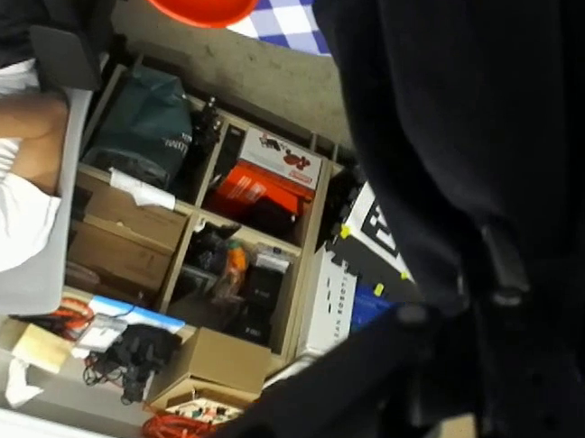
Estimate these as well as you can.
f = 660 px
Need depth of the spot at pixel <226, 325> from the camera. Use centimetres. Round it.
around 209 cm
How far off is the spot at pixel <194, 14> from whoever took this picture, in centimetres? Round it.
around 91 cm
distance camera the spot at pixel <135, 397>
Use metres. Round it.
around 2.00 m
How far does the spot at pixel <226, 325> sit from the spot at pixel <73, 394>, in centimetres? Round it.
around 45 cm
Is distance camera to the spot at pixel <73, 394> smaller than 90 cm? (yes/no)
no
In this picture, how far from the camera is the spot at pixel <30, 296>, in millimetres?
around 1592 mm
